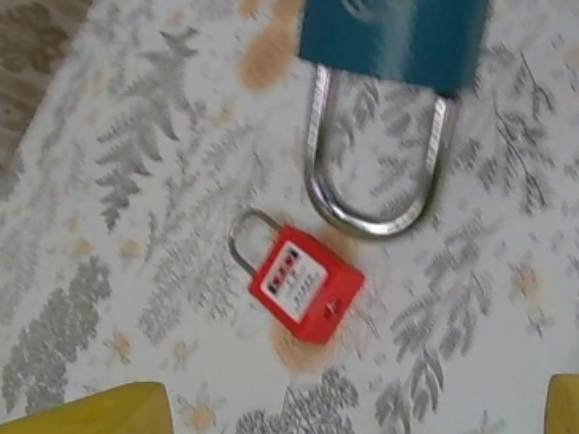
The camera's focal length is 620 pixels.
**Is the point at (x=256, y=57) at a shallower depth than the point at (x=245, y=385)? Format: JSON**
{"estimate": false}

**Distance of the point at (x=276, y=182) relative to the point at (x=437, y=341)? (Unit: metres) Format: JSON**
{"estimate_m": 0.133}

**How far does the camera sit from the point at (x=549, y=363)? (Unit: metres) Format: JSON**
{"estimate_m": 0.223}

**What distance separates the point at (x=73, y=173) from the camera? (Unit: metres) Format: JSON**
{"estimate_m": 0.499}

